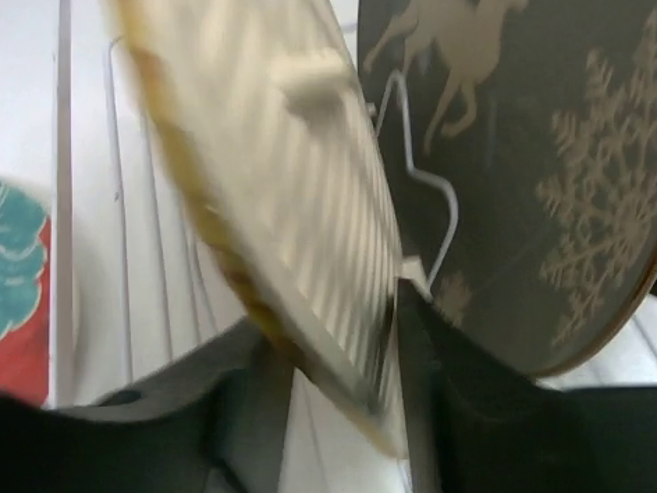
Input: Where in the image do you see the yellow woven fan-shaped plate, and how far from the camera (in m)?
Output: (240, 137), 0.074 metres
Input: Going by depth from the camera, is the point at (220, 478) the nearer one relative to the point at (485, 254)? Reply YES or NO.
Output: YES
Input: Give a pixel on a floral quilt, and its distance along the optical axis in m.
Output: Not in view
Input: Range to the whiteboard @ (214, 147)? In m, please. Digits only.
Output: Whiteboard not found
